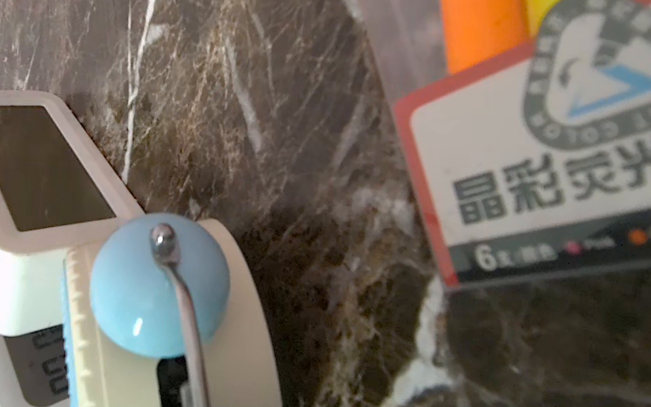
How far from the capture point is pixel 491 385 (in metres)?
0.13

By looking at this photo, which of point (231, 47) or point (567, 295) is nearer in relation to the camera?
point (567, 295)

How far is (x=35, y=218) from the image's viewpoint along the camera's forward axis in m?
0.19

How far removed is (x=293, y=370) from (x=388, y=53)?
0.10 metres

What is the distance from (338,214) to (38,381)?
0.16m

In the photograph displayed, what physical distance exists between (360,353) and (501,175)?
0.07 metres

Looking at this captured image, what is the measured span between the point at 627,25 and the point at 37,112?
0.883ft

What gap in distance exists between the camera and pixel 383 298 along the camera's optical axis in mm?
148

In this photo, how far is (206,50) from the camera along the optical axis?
187 millimetres

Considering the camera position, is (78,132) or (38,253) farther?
(78,132)

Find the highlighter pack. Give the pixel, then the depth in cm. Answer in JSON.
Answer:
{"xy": [638, 149], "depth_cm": 9.4}

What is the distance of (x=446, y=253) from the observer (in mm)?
115

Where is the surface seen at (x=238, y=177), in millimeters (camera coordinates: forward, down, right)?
(181, -9, -33)

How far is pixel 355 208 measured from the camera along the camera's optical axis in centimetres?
15.0

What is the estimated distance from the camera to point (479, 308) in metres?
0.13

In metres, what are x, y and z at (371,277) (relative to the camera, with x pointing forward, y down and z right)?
(0.150, 0.019, 0.011)

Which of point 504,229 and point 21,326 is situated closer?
point 504,229

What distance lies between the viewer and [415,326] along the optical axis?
143 mm
